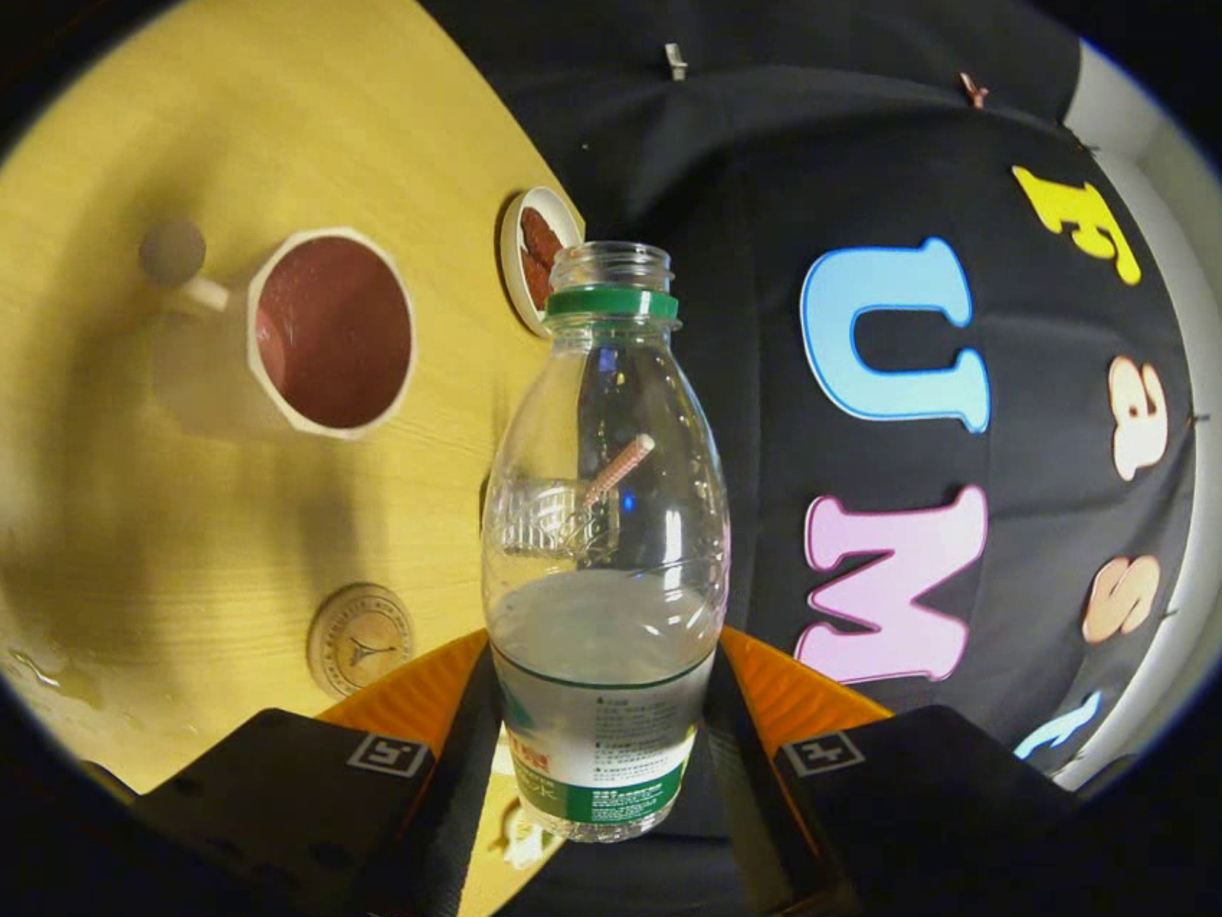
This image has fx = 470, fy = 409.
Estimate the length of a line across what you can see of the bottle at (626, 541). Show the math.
Physical size ≈ 5.7 cm
Edges: (484, 541), (729, 541)
Apparent size = 729 - 484 = 245 px
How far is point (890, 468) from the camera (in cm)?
55.6
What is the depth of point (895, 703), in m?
0.503
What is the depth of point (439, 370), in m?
0.343
